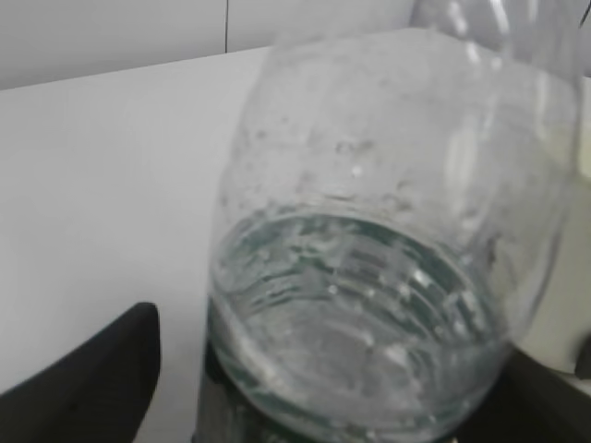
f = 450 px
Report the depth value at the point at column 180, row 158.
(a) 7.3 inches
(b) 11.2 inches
b
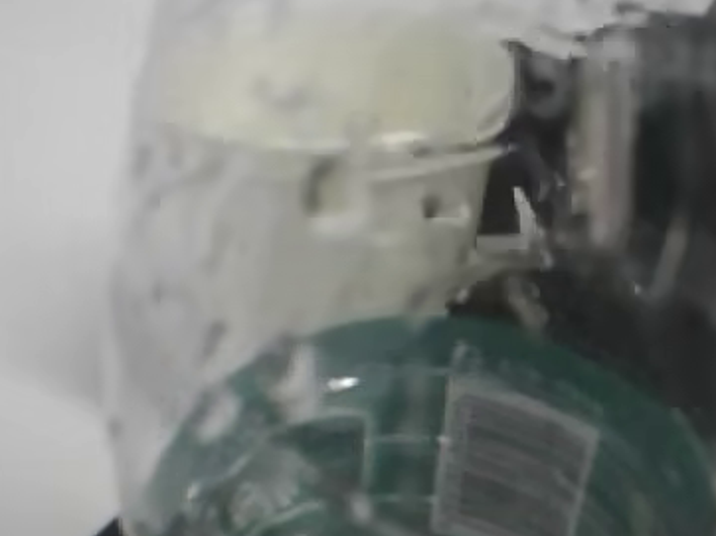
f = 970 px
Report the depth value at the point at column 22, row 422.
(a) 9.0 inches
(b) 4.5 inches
a
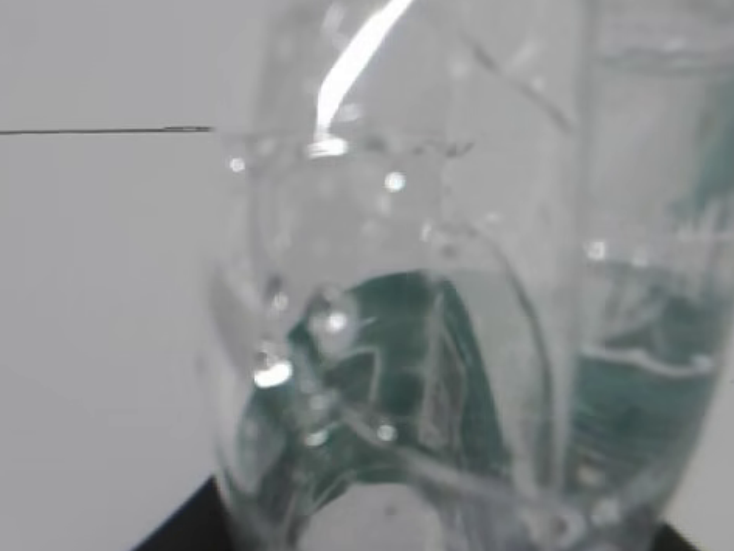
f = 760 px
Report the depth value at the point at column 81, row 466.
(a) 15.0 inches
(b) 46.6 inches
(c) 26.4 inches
a
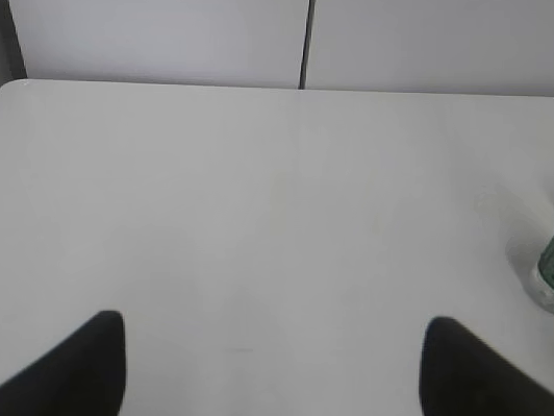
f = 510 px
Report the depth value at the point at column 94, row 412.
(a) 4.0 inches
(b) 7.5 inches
a
